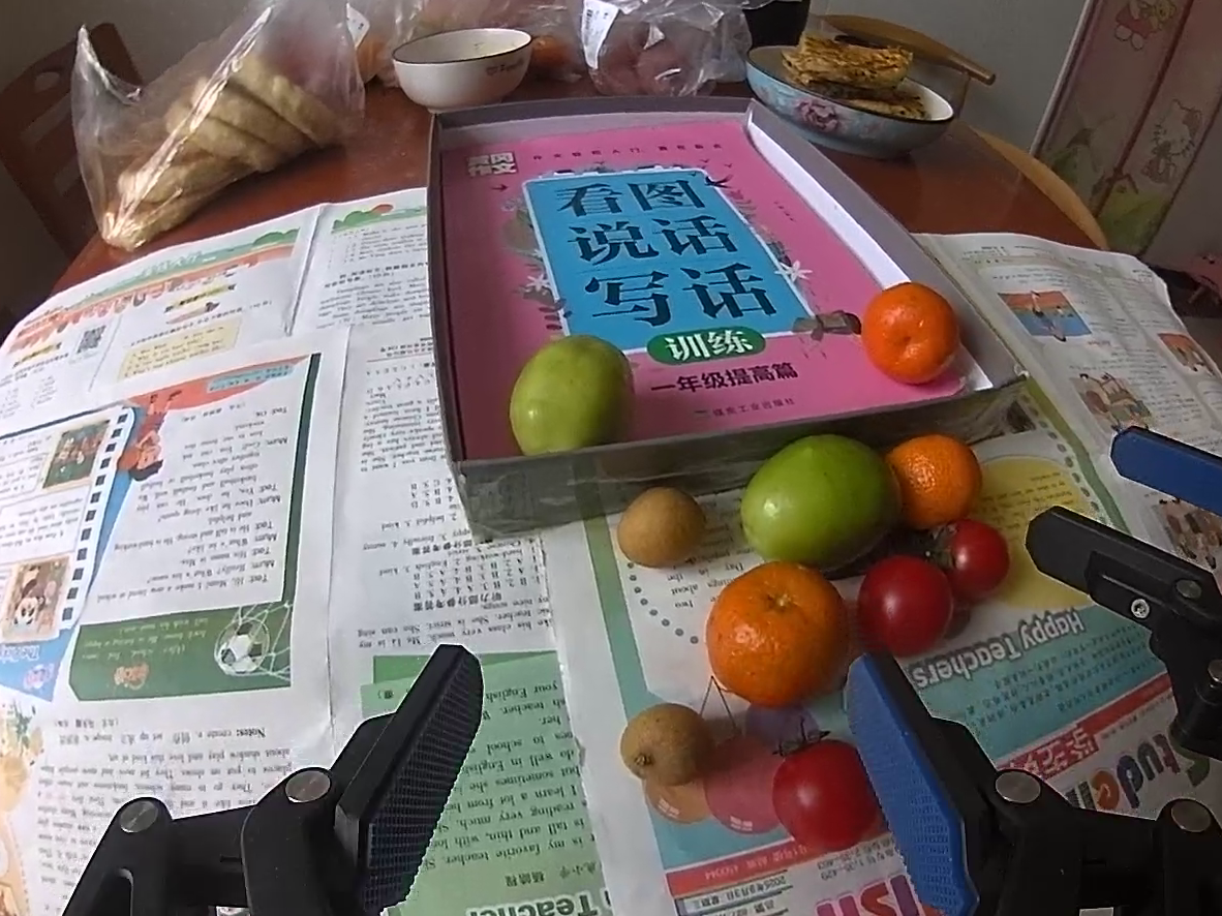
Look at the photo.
Mirror the photo across its vertical centre line. From the orange located at (909, 332), which way is the green fruit located at (570, 396) now, left or right?
Answer: right
Suppose the green fruit located at (570, 396) leans over sideways onto the orange located at (909, 332). Which side of the green fruit located at (570, 396) should be propped, left or right, camera's view?
Answer: right
